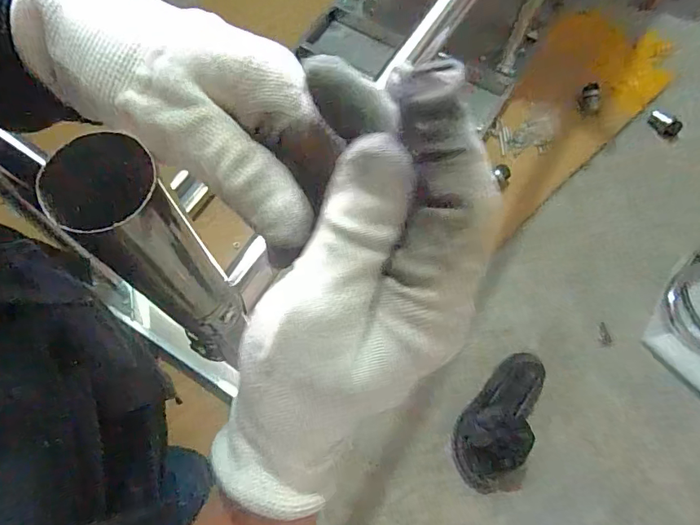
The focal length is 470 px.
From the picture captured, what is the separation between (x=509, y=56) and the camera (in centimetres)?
107.0

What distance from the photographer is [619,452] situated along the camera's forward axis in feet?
2.847

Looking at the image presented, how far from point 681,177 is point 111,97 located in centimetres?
124.7

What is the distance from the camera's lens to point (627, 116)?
1.141 meters

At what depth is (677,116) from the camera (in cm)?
115.1

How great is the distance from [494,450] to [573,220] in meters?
0.515

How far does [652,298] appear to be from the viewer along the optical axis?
3.205ft

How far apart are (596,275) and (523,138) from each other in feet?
1.105

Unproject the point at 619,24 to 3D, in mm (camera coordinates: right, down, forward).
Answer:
(680, -601, 1242)

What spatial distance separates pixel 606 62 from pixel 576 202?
400 mm

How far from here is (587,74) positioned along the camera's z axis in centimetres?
115.3

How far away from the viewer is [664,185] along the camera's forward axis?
1.078 m

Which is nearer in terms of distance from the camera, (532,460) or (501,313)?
(532,460)

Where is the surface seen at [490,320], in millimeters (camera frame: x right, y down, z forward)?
(270, 113, 934)

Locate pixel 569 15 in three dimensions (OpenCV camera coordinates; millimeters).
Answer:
(547, -621, 1224)

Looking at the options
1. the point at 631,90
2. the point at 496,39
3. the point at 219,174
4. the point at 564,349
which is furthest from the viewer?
the point at 631,90

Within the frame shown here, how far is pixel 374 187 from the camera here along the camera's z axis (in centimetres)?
13.4

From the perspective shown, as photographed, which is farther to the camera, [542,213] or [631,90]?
[631,90]

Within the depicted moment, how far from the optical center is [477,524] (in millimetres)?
798

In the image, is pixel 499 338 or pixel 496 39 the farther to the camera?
pixel 496 39

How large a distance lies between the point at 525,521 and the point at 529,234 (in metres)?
0.531

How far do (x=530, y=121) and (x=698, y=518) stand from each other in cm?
81.3

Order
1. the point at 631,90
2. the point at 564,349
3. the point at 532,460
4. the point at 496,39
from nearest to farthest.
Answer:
the point at 532,460 < the point at 564,349 < the point at 496,39 < the point at 631,90
